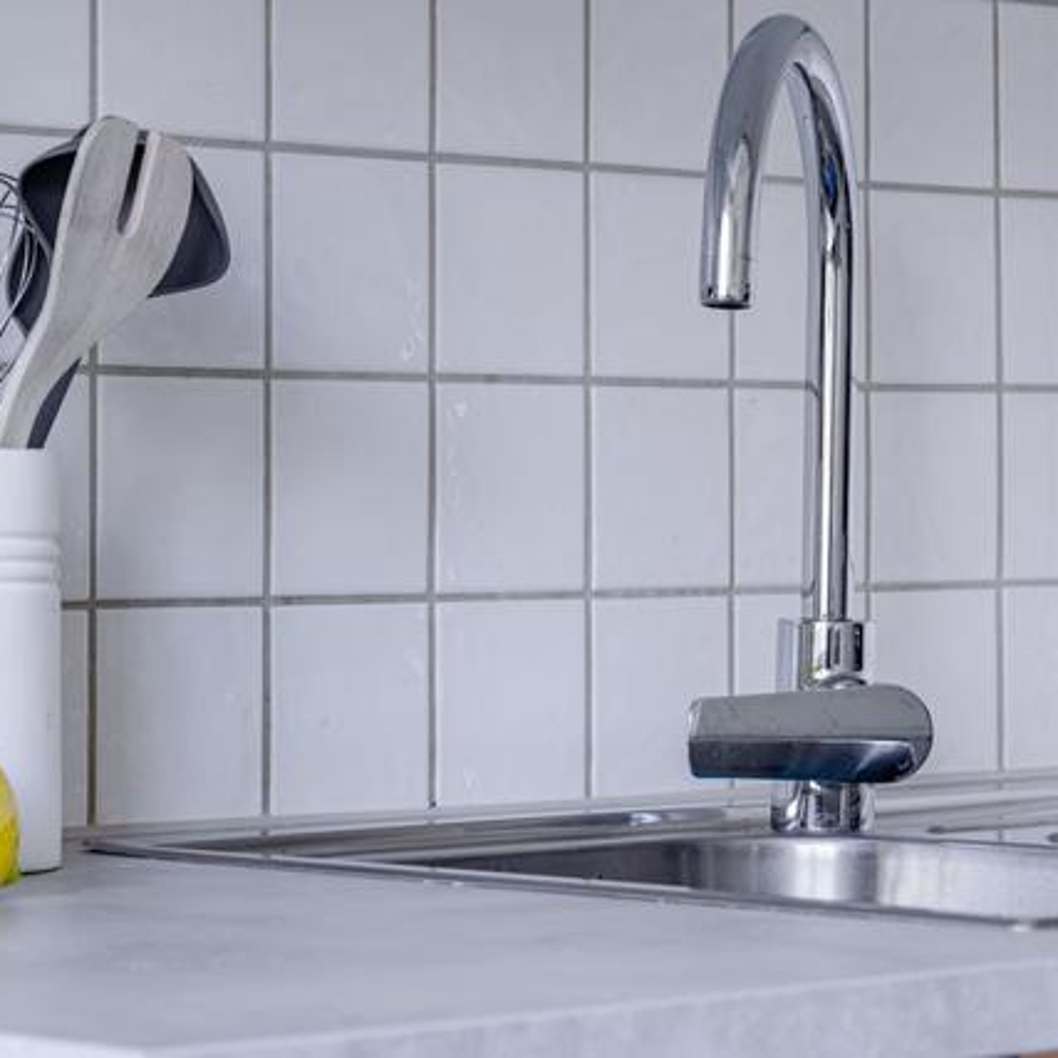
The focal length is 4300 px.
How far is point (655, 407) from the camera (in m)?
2.159
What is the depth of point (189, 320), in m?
2.007
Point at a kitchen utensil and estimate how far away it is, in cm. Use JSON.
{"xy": [97, 261], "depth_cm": 177.6}
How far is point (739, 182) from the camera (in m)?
1.903
